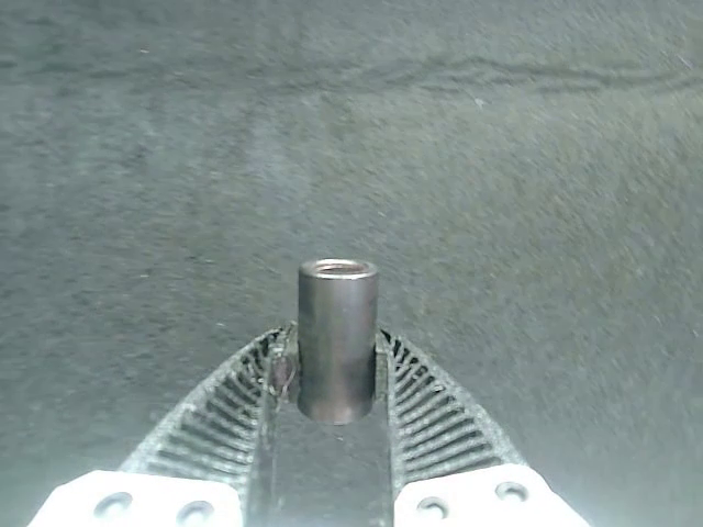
1. Depth estimate for point (623, 30), please. I need it in m. Leave out the unit.
0.243
2. how far away is the black cloth at (493, 165) from the camera in this shot
I need it in m. Leave out the unit.
0.198
3. Can you tell me which is farther away, the dark held sleeve at (337, 318) or point (683, 446)?
point (683, 446)
4. Please tell me the depth of point (263, 38) as seen from the camera. I need it in m. Leave out the unit.
0.181
5. What's the distance from my viewpoint to point (201, 367), in m? Leave out the unit.
0.146
6. Is point (387, 307) more than 0.23 metres from where the picture was taken?
No.
7. Report the depth value at point (299, 77). I need it in m. Leave out the unit.
0.181
